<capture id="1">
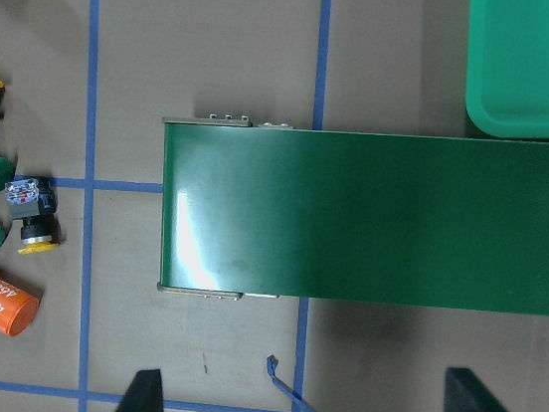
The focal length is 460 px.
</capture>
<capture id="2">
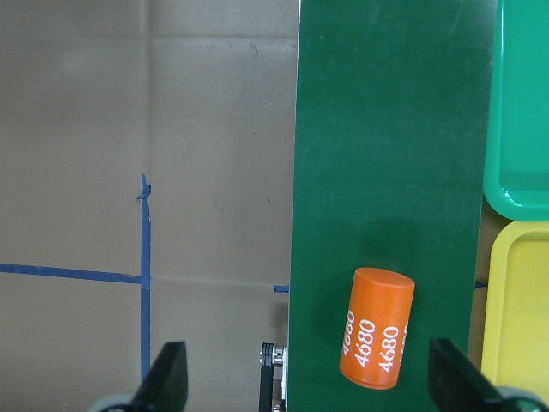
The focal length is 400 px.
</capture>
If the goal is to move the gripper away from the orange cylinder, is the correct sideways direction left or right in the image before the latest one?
right

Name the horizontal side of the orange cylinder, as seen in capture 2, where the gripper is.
left

